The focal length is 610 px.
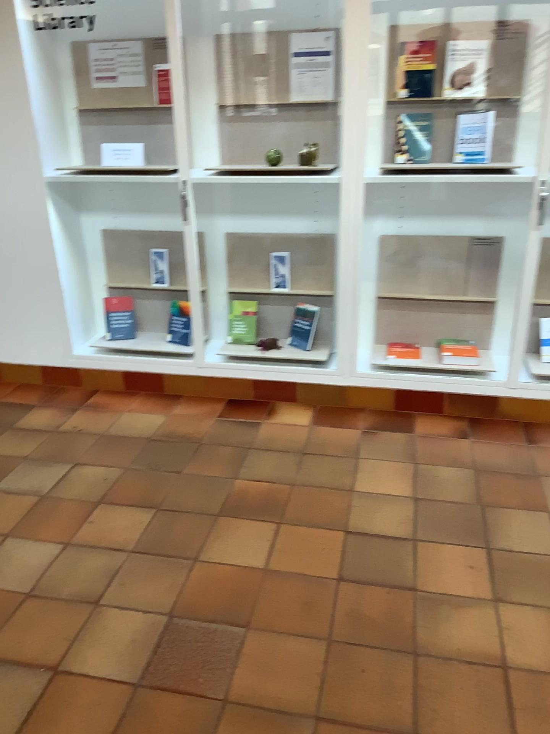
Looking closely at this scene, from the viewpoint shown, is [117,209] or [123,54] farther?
[117,209]

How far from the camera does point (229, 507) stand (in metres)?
2.40

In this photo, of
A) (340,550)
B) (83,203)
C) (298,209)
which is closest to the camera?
(340,550)

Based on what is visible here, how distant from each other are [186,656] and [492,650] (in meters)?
0.88

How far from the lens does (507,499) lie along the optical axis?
7.93 ft

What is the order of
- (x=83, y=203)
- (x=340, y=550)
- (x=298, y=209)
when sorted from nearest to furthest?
1. (x=340, y=550)
2. (x=298, y=209)
3. (x=83, y=203)

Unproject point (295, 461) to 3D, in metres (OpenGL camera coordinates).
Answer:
(0.09, -0.45, -2.70)

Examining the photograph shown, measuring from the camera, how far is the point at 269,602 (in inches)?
76.3

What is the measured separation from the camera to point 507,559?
2.10m

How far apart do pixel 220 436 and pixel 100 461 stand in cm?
56

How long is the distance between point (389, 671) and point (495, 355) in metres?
1.91

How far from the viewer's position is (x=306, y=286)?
3.37 metres

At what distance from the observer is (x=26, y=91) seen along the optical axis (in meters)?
3.06

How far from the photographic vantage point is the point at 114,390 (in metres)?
3.37

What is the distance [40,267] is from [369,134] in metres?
1.84

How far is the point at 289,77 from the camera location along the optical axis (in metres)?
2.96

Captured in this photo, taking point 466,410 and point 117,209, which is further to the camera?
point 117,209

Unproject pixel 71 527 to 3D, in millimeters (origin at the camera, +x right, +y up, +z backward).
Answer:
(-765, -637, -2305)

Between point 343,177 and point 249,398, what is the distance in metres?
1.24

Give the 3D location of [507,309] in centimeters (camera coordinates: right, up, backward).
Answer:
(118, 25, -310)

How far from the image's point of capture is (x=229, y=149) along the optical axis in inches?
122

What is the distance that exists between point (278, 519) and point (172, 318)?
1375mm

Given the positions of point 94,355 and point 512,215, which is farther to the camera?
point 94,355
